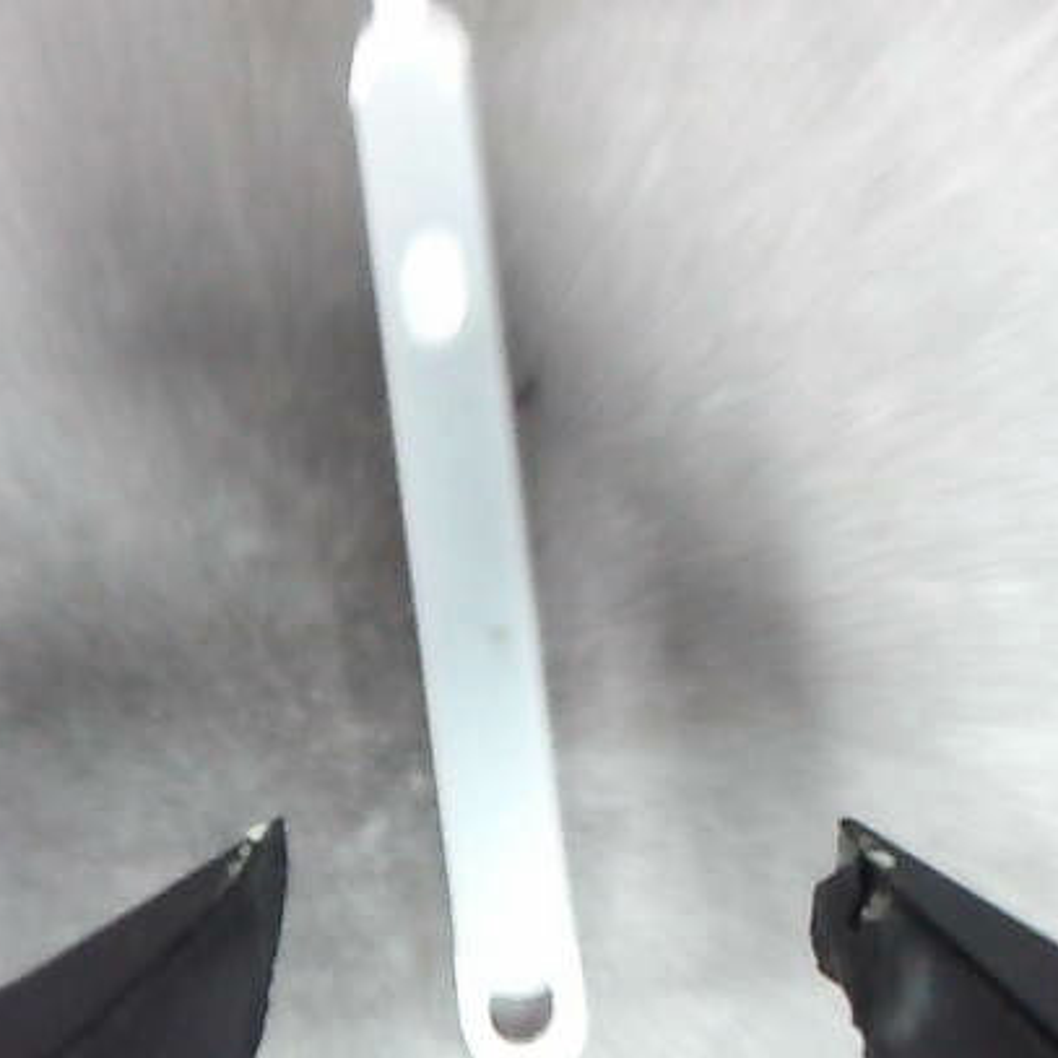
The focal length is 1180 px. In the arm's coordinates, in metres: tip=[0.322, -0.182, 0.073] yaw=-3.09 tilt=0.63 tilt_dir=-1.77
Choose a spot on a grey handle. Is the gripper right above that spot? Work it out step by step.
Grey handle: pixel (477, 596)
Going straight down, the gripper lands at: (496, 883)
Gap right in the image ≈ -0.005 m
Gap up in the image ≈ 0.046 m
Image right, in the arm's axes = (cos(yaw), sin(yaw)) = (cos(-3.09), sin(-3.09)) = (-0.999, -0.052)
Image up, in the arm's axes = (-sin(yaw), cos(yaw)) = (0.052, -0.999)
Move = gap right × image right + gap up × image up = -0.005 × (-0.999, -0.052) + 0.046 × (0.052, -0.999) = (0.007, -0.046) m
New position = tip + move = (0.322, -0.182) + (0.007, -0.046) = (0.329, -0.228) m
Length of the move = √(0.007² + (-0.046)²) = 0.047 m
Lined up (within 0.02 m)? 0.047 ≥ 0.02, so no
